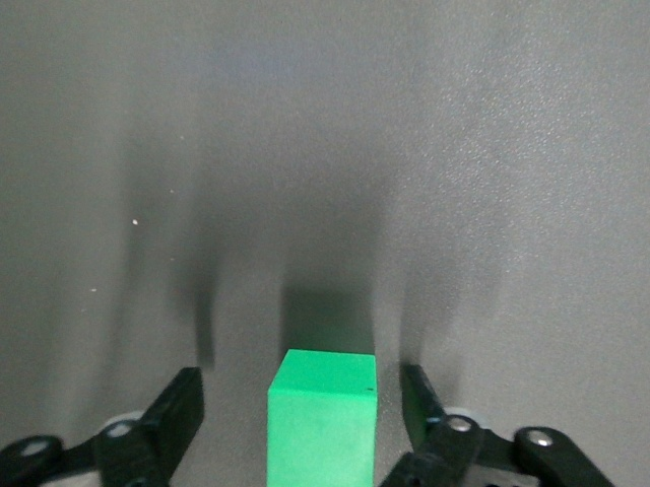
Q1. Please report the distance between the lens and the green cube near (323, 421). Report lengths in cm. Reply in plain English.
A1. Measured from the camera, the green cube near (323, 421) is 11.8 cm away.

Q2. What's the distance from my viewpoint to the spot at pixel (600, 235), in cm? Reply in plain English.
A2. Seen from the camera, the spot at pixel (600, 235) lies at a depth of 14.3 cm.

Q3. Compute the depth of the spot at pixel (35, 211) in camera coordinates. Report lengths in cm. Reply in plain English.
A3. From where the picture was taken, the spot at pixel (35, 211) is about 16.0 cm away.

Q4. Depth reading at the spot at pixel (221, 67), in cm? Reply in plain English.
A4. From the viewpoint of this photo, the spot at pixel (221, 67) is 14.8 cm away.

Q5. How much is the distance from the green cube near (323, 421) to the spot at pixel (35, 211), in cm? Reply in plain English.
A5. A string stretched from the green cube near (323, 421) to the spot at pixel (35, 211) would measure 14.3 cm.

